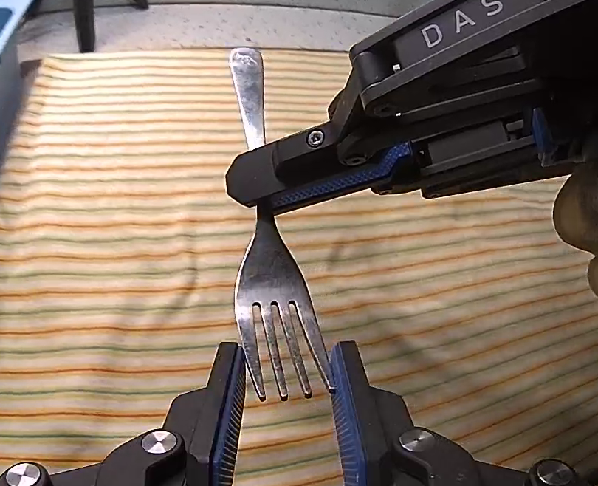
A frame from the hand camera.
**Question:** Camera-to-striped cloth at x=444, y=323 range?
**Answer:** 0.214 m

**Question:** closest to cam between pixel x=521, y=106 and pixel x=504, y=159?
**Answer:** pixel x=521, y=106

**Question:** please estimate depth for the fork at x=272, y=298
**Answer:** 0.146 m

**Question:** distance the striped cloth at x=444, y=323 and the fork at x=272, y=298
**Answer:** 0.108 m

**Question:** What's the camera's distance to pixel x=319, y=317?
**Answer:** 0.204 m

